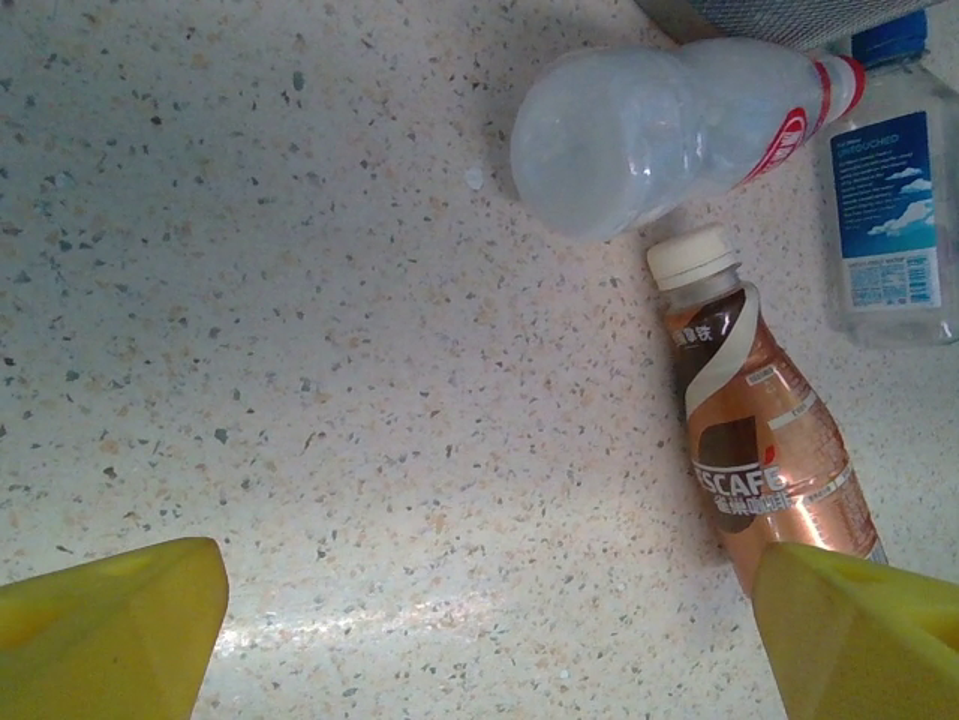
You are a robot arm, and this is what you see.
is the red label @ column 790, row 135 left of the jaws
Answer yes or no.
No
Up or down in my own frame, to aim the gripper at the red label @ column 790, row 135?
Up
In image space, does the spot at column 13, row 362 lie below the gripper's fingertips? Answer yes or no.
No
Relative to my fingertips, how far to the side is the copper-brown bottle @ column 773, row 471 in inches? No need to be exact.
Right: 4 inches
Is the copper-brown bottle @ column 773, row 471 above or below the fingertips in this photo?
Above
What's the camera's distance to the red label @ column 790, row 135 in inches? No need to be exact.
8 inches
